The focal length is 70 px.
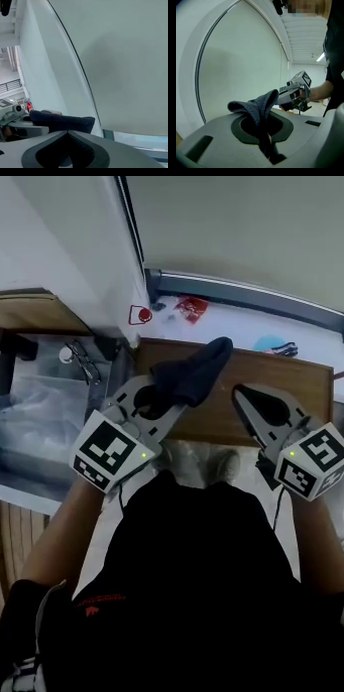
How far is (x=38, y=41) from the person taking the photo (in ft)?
1.55

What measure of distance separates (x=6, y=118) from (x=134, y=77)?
51.0 centimetres

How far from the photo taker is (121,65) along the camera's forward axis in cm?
37.4

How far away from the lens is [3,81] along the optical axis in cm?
381.7

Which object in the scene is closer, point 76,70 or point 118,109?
point 118,109

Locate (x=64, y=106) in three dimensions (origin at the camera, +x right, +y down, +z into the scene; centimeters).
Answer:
(-12.0, 14.1, 41.9)

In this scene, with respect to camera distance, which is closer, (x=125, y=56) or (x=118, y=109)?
(x=125, y=56)

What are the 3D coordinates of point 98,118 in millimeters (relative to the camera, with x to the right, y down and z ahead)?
(126, 277, 555)

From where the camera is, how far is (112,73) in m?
0.41

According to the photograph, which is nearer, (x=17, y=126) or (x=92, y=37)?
(x=17, y=126)

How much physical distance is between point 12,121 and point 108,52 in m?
0.51

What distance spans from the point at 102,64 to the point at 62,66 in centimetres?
25.2

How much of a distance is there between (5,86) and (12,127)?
7395 mm

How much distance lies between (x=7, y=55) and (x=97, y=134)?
739.6 cm

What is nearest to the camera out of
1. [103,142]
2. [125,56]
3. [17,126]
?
[103,142]

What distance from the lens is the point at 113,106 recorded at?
0.44 m

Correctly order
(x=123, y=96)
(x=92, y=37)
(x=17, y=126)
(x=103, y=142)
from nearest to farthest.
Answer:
1. (x=103, y=142)
2. (x=17, y=126)
3. (x=123, y=96)
4. (x=92, y=37)

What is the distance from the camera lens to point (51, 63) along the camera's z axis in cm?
42.0

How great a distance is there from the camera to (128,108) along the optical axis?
1.234 ft

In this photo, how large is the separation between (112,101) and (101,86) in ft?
0.38

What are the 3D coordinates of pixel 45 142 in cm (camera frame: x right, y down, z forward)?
(-3.8, 6.0, 5.3)

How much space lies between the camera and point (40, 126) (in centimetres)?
11.6

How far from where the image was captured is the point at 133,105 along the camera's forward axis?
356 mm
